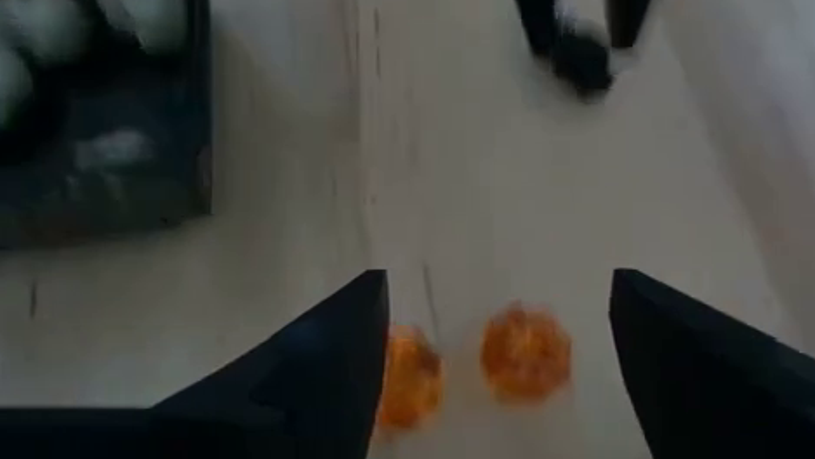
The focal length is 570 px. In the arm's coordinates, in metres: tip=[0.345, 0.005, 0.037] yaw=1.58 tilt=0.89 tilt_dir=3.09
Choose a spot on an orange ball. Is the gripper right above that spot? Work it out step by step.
Orange ball: pixel (525, 348)
Spot straight below the gripper: (472, 351)
Offset right in the picture ≈ 0.013 m
Offset up in the picture ≈ 0.000 m
Picture right, in the arm's axes = (cos(yaw), sin(yaw)) = (cos(1.58), sin(1.58)) = (-0.009, 1.000)
Picture up, in the arm's axes = (-sin(yaw), cos(yaw)) = (-1.000, -0.009)
Move = offset right × picture right + offset up × picture up = 0.013 × (-0.009, 1.000) + 0.000 × (-1.000, -0.009) = (0.000, 0.013) m
New position = tip + move = (0.345, 0.005) + (0.000, 0.013) = (0.345, 0.018) m
Length of the move = √(0.000² + 0.013²) = 0.013 m
Lined up (within 0.02 m)? 0.013 < 0.02, so yes
